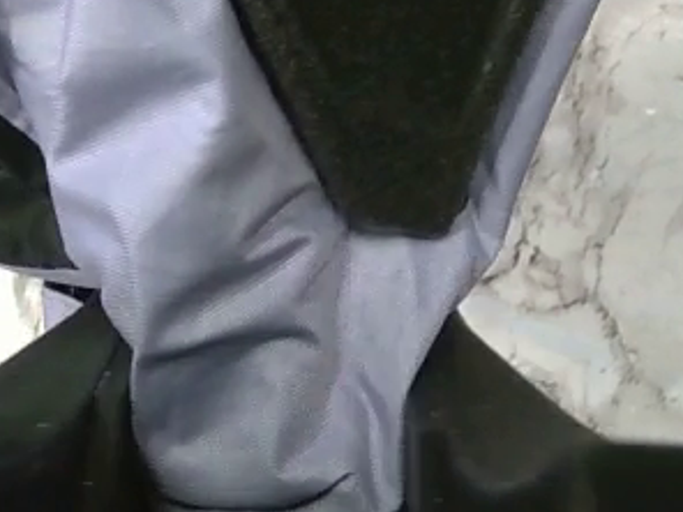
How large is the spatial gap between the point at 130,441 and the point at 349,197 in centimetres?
3.3

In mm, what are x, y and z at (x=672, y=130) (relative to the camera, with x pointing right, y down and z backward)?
(125, -48, -340)

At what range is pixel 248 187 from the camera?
90mm

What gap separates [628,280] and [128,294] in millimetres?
283

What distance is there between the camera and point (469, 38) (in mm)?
87

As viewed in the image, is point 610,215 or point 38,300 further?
point 38,300

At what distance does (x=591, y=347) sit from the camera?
34.4 centimetres

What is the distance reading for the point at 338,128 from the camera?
0.292 feet

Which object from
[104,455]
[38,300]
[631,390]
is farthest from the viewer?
[38,300]

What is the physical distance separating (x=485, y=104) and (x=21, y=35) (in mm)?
49

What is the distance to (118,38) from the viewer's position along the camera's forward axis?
8.3 cm

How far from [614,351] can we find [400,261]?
0.852 feet

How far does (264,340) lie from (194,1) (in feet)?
0.117

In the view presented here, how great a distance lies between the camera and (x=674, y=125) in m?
0.340

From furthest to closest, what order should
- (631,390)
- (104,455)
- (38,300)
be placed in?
1. (38,300)
2. (631,390)
3. (104,455)

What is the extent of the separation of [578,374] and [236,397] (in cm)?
27.0

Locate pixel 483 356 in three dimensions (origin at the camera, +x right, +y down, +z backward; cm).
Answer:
(1.5, 1.0, -9.9)

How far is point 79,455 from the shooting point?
0.071m

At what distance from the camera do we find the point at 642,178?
343 mm

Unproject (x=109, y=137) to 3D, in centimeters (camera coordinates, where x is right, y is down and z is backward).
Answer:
(-2.3, -1.2, -8.8)

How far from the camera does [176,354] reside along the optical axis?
0.302 ft

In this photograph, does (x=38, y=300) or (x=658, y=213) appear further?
(x=38, y=300)

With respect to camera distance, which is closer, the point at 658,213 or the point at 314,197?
the point at 314,197
